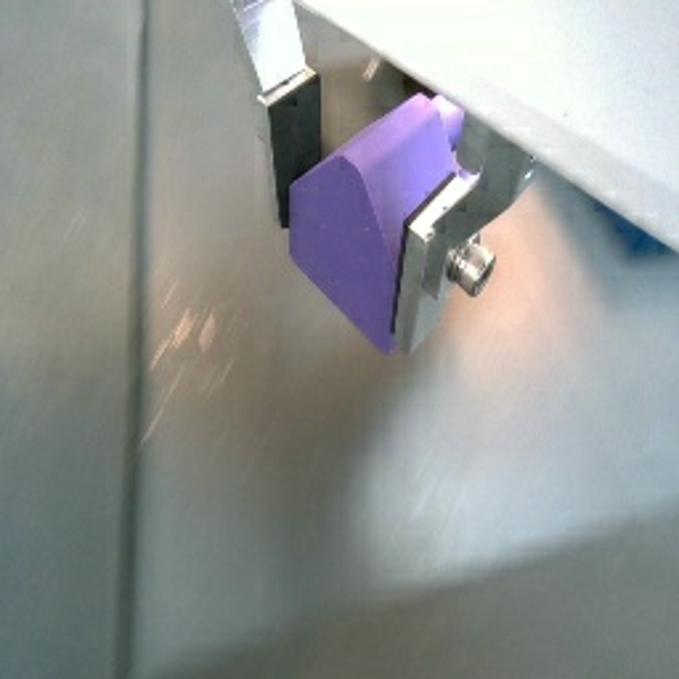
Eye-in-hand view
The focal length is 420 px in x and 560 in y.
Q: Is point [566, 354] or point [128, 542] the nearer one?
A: Point [128, 542]
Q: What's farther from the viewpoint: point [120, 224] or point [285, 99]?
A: Point [120, 224]
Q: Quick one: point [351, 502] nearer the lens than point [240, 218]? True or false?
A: True
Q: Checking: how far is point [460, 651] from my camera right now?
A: Approximately 14.7 centimetres
